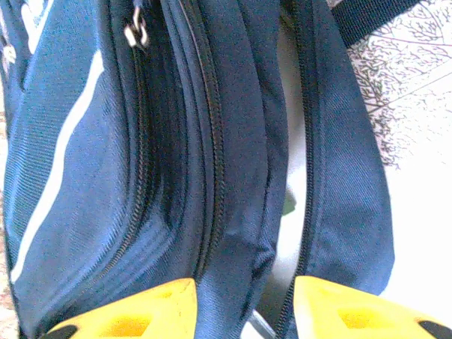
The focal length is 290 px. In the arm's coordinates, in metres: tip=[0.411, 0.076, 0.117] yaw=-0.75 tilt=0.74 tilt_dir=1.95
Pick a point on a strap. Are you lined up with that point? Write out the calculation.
Strap: pixel (358, 18)
Spot straight below the gripper: (337, 229)
Gap right in the image: about 0.000 m
Gap up in the image: about 0.108 m
Image right, in the arm's axes = (cos(yaw), sin(yaw)) = (cos(-0.75), sin(-0.75)) = (0.732, -0.682)
Image up, in the arm's axes = (-sin(yaw), cos(yaw)) = (0.682, 0.732)
Move = gap right * image right + gap up * image up = 0.000 * (0.732, -0.682) + 0.108 * (0.682, 0.732) = (0.074, 0.079) m
Goal = tip + move = (0.411, 0.076) + (0.074, 0.079) = (0.485, 0.155) m
Distance to move = sqrt(0.074^2 + 0.079^2) = 0.108 m
Lined up (within 0.02 m)? 0.108 >= 0.02, so no
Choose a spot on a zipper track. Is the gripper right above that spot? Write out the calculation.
Zipper track: pixel (310, 183)
Spot straight below the gripper: (337, 229)
Gap right in the image: about -0.014 m
Gap up in the image: about 0.022 m
Image right, in the arm's axes = (cos(yaw), sin(yaw)) = (cos(-0.75), sin(-0.75)) = (0.732, -0.682)
Image up, in the arm's axes = (-sin(yaw), cos(yaw)) = (0.682, 0.732)
Move = gap right * image right + gap up * image up = -0.014 * (0.732, -0.682) + 0.022 * (0.682, 0.732) = (0.005, 0.026) m
Goal = tip + move = (0.411, 0.076) + (0.005, 0.026) = (0.416, 0.102) m
Distance to move = sqrt(0.005^2 + 0.026^2) = 0.026 m
Lined up (within 0.02 m)? 0.026 >= 0.02, so no
